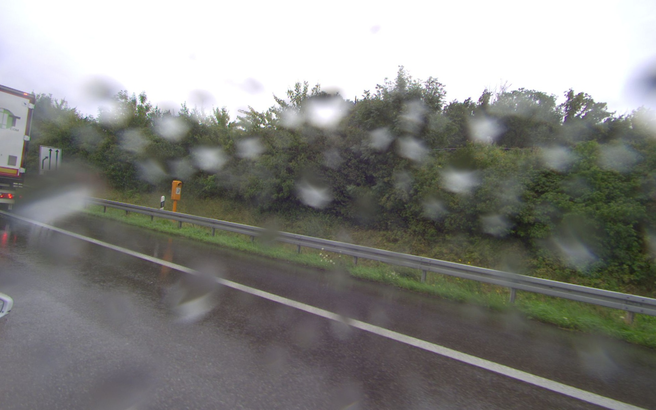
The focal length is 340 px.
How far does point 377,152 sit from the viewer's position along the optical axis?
44.2ft

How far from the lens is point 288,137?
15120 mm

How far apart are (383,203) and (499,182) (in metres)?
4.09

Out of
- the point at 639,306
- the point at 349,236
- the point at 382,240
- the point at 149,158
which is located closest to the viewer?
the point at 639,306

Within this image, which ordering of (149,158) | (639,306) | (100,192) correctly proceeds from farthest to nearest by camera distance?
(100,192) → (149,158) → (639,306)

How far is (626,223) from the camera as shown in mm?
9921

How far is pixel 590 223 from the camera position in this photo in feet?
30.0

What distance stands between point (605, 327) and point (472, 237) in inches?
218

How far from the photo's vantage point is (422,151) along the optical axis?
505 inches

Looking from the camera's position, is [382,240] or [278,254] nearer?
[278,254]

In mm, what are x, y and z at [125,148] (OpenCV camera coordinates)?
(-13572, -4245, 22472)

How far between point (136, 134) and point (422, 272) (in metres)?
22.8

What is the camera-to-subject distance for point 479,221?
11.4m

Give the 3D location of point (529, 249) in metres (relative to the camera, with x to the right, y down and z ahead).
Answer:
(6.38, 1.08, 10.78)

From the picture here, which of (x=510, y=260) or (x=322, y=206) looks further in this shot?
(x=322, y=206)

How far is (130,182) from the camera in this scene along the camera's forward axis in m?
23.2

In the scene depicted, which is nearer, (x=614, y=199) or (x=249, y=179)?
(x=614, y=199)

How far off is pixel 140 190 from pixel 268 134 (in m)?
11.2

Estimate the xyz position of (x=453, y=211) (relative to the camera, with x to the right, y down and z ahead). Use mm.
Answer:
(4329, -92, 11769)

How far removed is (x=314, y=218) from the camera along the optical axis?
15.1 m

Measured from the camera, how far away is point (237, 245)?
1132 centimetres

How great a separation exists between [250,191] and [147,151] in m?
8.39

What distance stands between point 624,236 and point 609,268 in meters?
0.96
